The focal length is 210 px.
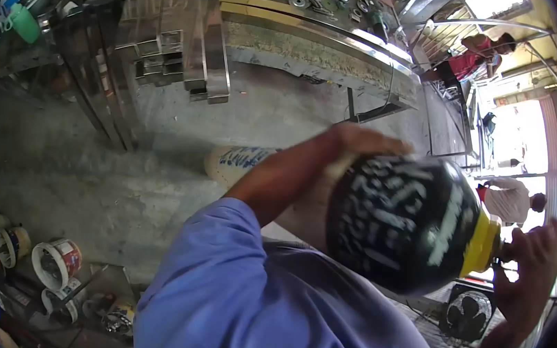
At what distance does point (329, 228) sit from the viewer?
30.6 centimetres

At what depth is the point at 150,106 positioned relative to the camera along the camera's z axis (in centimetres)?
109.0

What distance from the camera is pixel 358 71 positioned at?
29.22 inches

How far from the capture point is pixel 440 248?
0.563ft

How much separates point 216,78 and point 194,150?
90.5 cm

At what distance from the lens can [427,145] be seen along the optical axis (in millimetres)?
2114

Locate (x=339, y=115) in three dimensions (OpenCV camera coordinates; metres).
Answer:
(0.474, -0.449, 1.558)

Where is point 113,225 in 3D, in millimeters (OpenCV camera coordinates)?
(-1011, 330, 992)

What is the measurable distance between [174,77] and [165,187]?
2.898 ft

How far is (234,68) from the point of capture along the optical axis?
1.300 m

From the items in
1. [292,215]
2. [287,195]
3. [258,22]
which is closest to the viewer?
[287,195]

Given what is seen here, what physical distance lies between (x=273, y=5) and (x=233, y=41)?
6.243ft

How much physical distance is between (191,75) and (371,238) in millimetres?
446

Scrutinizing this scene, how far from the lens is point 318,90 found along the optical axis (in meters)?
1.568

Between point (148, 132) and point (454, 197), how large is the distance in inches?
54.15

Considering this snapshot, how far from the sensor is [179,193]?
46.36 inches

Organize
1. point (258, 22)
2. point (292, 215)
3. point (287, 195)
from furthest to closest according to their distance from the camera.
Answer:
1. point (258, 22)
2. point (292, 215)
3. point (287, 195)

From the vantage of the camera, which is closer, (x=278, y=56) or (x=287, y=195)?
(x=287, y=195)

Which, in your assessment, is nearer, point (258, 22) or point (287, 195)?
point (287, 195)

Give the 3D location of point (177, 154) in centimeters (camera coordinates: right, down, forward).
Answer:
(-61.4, -11.5, 118.6)

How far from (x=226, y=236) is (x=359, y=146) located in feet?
0.785

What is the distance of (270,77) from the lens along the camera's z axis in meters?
1.419
